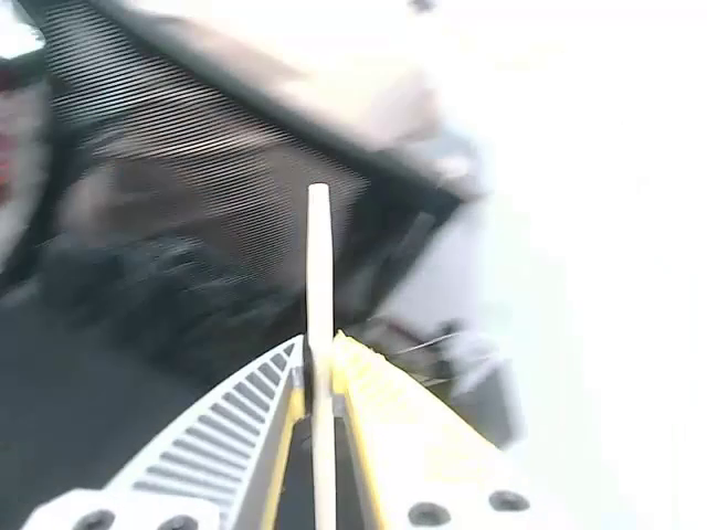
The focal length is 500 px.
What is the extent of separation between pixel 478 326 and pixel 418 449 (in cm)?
163.4

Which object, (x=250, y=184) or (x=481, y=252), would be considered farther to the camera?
(x=481, y=252)

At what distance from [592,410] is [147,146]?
988 mm

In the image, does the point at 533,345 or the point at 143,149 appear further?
the point at 533,345

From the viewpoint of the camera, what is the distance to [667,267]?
1.022 metres

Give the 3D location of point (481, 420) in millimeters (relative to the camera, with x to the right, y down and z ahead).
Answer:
(393, 454, 1420)

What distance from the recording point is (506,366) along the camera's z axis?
4.616 feet

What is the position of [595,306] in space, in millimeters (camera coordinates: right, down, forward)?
(592, 110, 1173)

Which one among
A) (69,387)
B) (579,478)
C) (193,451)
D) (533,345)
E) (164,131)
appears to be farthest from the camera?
(533,345)

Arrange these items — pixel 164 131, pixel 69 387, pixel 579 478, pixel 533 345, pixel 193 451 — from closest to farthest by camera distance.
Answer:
pixel 193 451 → pixel 69 387 → pixel 164 131 → pixel 579 478 → pixel 533 345

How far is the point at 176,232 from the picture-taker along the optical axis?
2.087 ft

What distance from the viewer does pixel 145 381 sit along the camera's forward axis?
452mm

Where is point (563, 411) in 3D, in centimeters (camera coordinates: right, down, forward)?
(49.6, 34.0, 112.6)

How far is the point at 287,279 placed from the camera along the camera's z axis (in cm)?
67.7

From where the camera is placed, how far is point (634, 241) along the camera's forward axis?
1.144m

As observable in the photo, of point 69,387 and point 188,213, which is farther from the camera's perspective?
point 188,213

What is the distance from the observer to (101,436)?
1.288 ft

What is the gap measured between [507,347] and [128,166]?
118.7cm

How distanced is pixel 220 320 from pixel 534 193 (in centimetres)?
117.8

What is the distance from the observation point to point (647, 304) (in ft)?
3.380

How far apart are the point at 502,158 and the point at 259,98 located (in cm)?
121.8

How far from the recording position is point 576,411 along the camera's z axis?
1.092 metres

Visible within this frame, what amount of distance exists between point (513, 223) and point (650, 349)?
2.224 ft
